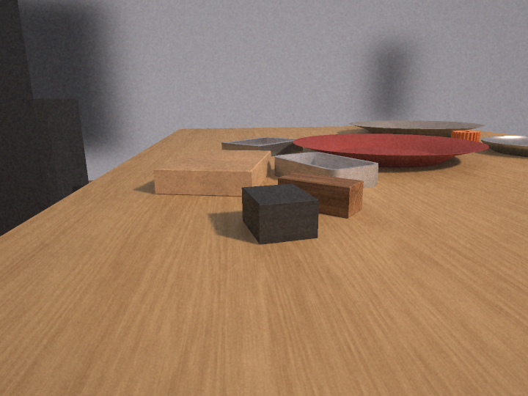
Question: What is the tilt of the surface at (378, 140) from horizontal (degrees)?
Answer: 18°

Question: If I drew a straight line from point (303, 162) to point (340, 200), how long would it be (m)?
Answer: 0.142 metres

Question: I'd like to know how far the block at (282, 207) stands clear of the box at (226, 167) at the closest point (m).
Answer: 0.049 metres

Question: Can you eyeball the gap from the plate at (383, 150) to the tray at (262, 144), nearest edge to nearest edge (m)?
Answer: 0.007 metres

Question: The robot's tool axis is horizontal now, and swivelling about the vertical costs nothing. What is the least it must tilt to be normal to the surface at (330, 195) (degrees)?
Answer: 0°

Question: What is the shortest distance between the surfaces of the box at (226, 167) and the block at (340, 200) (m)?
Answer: 0.027 metres

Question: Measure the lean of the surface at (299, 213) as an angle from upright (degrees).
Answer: 0°

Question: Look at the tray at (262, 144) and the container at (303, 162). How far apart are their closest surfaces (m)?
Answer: 0.084 metres

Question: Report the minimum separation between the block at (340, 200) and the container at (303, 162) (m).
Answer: 0.030 metres

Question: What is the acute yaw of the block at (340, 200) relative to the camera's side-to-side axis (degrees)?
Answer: 36°

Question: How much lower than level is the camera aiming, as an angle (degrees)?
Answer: 15°

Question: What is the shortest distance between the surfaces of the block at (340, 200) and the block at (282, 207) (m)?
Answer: 0.014 metres

